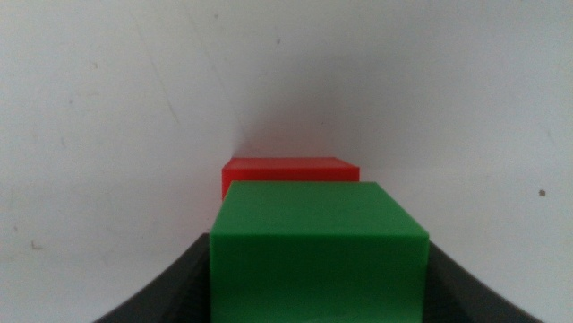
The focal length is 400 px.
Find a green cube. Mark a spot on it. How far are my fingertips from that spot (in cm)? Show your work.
Where the fingertips would meet: at (309, 268), depth ≈ 11.9 cm
Green cube: at (319, 245), depth ≈ 9.9 cm
Forward = object depth - fingertip depth = 9.9 - 11.9 = -2.0 cm
Right of the fingertips ≈ 0.1 cm
Down from the fingertips ≈ -1.1 cm
Straight-line distance = √(forward² + right² + down²) = √((-2.0)² + 0.1² + (-1.1)²) = 2.3 cm
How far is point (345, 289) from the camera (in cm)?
10.2
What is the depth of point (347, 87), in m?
0.19
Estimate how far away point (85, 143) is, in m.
0.18
